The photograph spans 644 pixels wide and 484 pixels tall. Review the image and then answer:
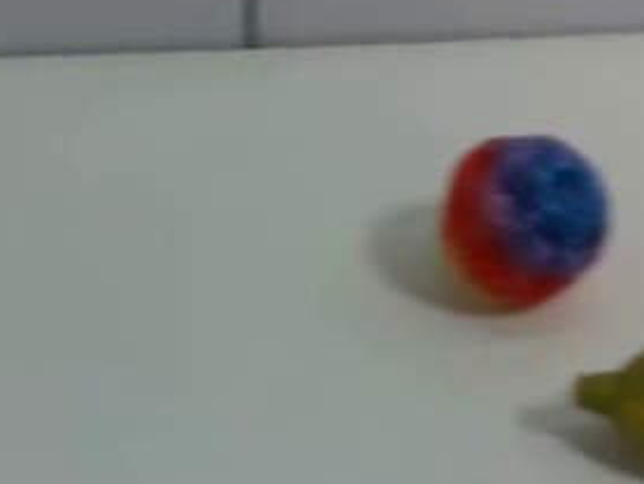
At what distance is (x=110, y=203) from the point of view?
0.626m

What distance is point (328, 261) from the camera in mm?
607

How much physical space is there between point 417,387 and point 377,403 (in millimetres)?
19

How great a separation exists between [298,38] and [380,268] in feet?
0.586

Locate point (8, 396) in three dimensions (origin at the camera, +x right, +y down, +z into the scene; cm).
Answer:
(-12.1, 5.9, 53.5)

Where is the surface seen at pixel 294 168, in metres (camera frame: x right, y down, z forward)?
(-0.013, -0.034, 0.654)

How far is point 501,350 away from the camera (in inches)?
22.64

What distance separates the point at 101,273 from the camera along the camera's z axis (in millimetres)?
591

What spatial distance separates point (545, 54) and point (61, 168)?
25.6cm

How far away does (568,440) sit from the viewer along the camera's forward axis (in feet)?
1.773

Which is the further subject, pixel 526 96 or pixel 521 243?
pixel 526 96

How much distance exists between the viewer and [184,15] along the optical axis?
0.724 m

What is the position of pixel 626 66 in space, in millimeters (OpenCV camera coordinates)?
(152, -87, 735)

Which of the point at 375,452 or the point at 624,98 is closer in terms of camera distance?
the point at 375,452

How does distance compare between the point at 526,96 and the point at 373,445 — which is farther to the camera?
the point at 526,96

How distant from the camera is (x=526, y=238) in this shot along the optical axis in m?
0.559

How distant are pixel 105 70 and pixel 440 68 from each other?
0.167 metres

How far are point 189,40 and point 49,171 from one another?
0.127 m

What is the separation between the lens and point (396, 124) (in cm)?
68.4

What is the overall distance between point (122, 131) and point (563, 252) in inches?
8.77

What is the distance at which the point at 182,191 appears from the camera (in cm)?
63.6
